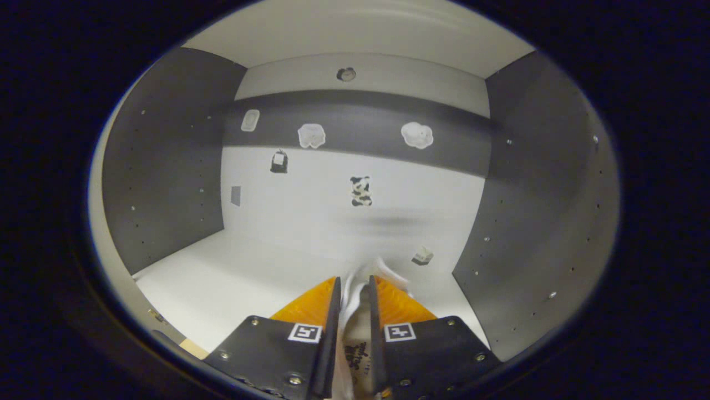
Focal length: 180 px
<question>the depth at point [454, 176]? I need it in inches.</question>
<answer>9.3 inches</answer>
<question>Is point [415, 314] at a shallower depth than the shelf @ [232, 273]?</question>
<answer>yes</answer>
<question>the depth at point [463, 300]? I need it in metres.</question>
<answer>0.203 metres</answer>
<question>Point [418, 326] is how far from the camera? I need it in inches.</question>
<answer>2.5 inches</answer>
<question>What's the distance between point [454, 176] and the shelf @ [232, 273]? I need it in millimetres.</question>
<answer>380 millimetres</answer>
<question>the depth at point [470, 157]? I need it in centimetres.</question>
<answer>22.4 centimetres</answer>
